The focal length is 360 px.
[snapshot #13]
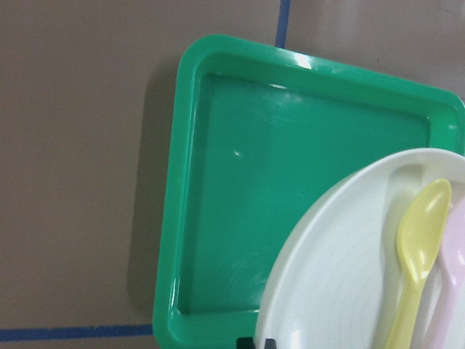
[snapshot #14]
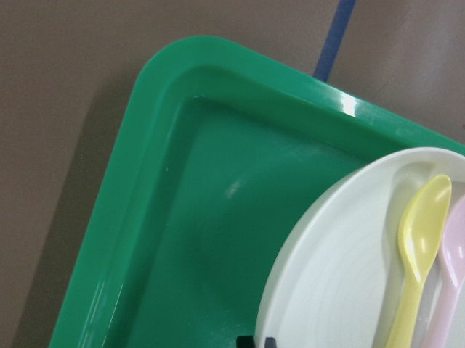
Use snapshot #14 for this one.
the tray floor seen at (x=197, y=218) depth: 202 millimeters
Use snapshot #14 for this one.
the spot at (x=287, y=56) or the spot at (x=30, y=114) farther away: the spot at (x=287, y=56)
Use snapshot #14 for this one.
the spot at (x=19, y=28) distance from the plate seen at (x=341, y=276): 218 millimeters
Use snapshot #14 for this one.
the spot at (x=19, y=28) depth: 189 millimeters
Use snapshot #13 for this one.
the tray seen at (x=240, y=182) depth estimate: 334 millimeters
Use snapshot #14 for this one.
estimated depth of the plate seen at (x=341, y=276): 190 millimeters
